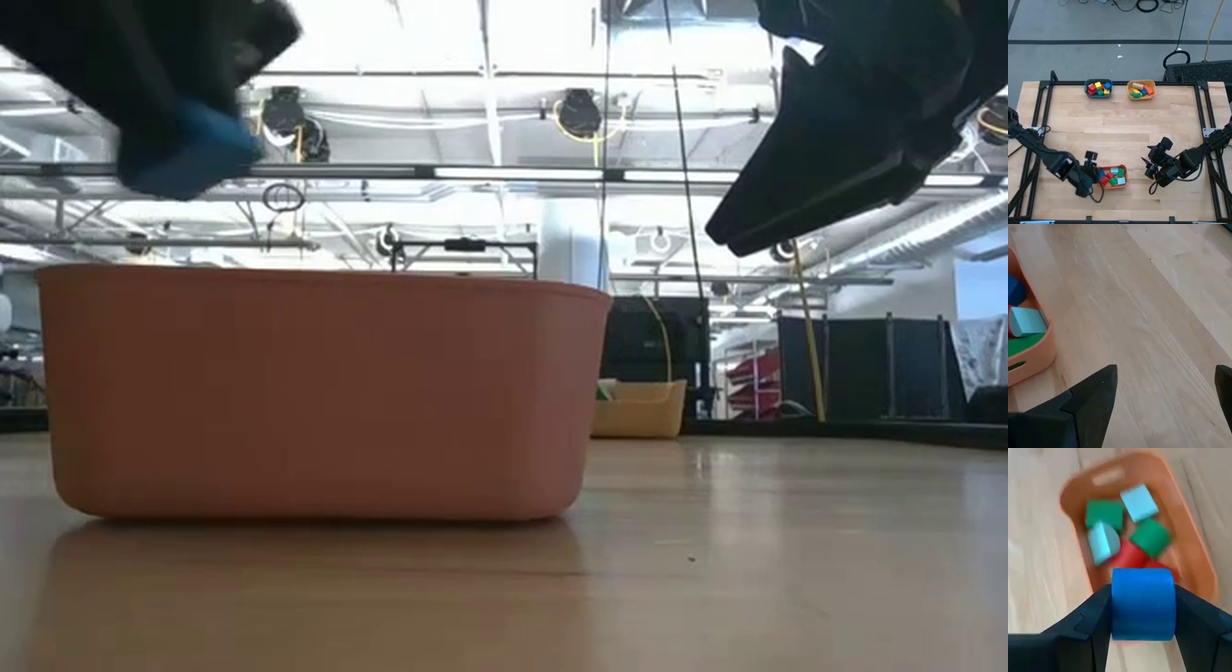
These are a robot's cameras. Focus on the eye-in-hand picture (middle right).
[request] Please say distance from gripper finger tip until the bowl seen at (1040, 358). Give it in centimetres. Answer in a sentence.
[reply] The gap between the jaw tips and the bowl seen at (1040, 358) is about 12.5 centimeters.
